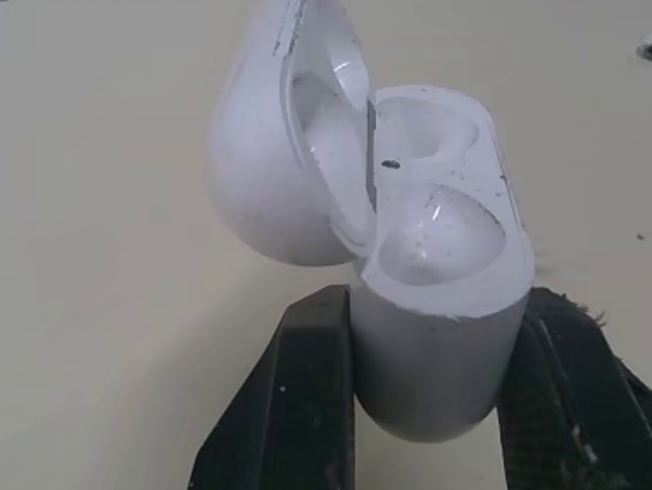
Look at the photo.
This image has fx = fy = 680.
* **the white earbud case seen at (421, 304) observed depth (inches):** 2.8
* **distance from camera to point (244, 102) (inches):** 3.0
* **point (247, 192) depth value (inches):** 3.0
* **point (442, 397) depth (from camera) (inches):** 3.1
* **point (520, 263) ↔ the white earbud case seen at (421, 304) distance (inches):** 0.5
